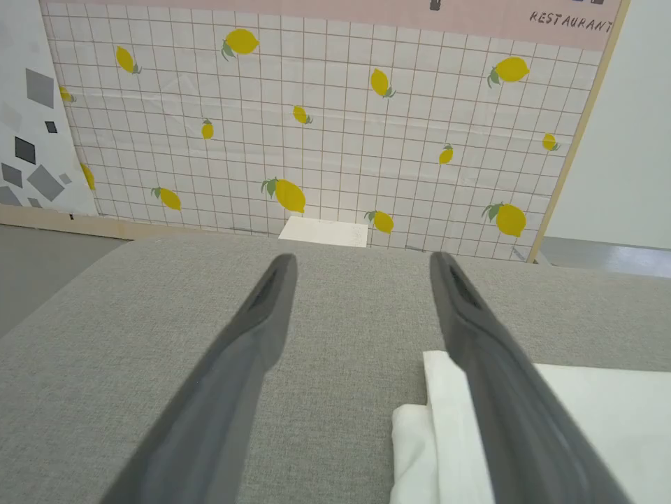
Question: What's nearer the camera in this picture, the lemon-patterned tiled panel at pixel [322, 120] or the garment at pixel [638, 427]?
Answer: The garment

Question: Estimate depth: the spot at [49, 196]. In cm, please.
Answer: About 103.0cm

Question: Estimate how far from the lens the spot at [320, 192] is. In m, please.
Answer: About 0.928m

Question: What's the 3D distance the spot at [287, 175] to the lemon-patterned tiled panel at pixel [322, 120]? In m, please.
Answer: About 0.173m

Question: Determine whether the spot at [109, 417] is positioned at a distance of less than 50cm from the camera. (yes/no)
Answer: Yes

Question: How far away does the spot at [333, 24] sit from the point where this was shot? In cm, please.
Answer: About 72.0cm

